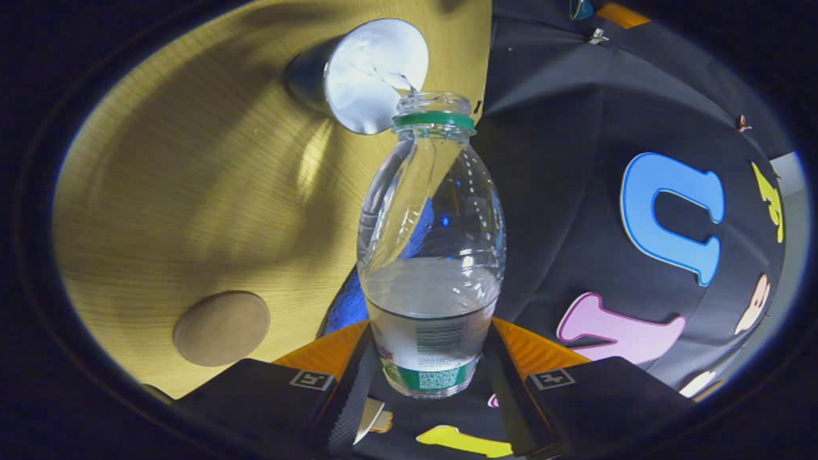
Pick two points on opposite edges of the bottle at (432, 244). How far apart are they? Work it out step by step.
True size ≈ 5.9 cm
Opposite edges: (358, 244), (504, 244)
Size in pixels = 504 − 358 = 146 px
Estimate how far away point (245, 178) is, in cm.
8.3
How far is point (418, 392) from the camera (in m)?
0.116
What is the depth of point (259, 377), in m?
0.061
